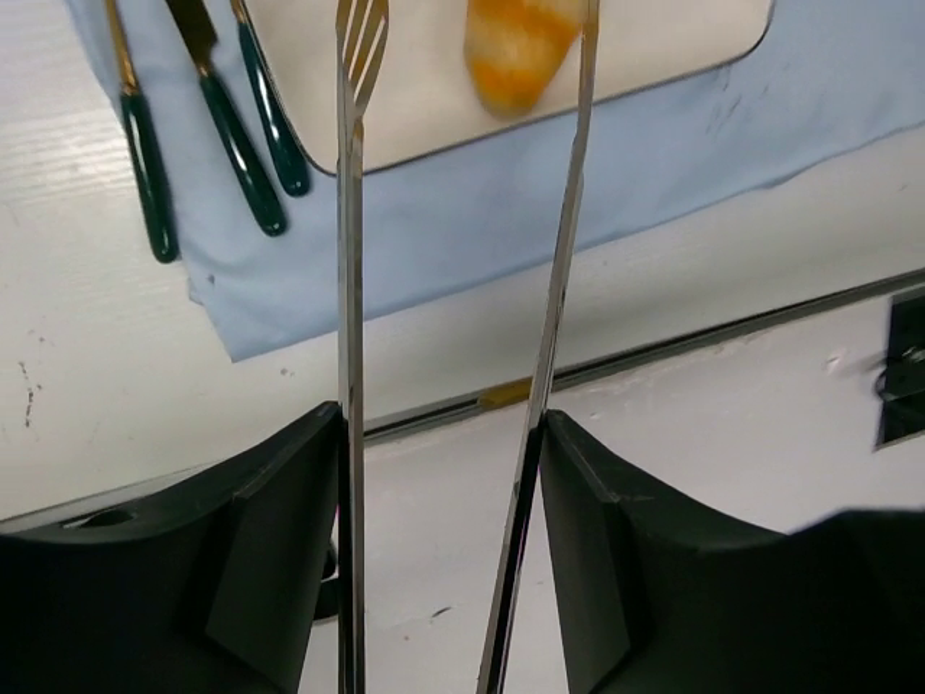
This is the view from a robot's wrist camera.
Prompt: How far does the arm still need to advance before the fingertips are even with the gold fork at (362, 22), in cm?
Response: 20.9 centimetres

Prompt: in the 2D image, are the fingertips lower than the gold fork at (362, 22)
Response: yes

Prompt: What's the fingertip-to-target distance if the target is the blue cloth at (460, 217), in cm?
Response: 19.0 centimetres

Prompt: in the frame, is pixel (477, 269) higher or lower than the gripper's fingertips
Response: higher

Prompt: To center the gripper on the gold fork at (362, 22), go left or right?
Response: left

